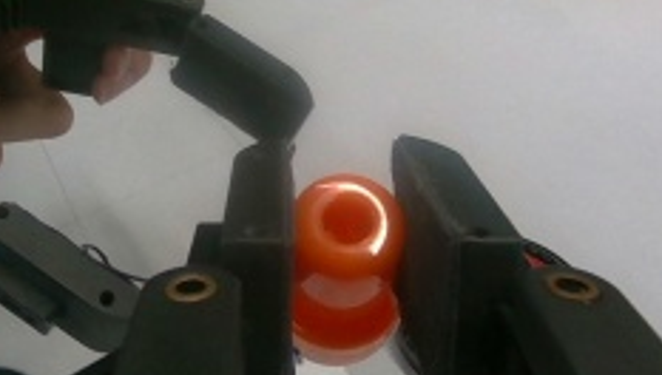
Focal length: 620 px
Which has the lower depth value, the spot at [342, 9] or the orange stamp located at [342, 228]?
the orange stamp located at [342, 228]
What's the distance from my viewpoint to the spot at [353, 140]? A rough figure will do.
around 32 cm
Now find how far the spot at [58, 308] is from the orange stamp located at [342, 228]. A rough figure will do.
around 6 cm
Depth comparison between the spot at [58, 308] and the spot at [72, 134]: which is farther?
the spot at [72, 134]
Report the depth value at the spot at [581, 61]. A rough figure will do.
around 36 cm
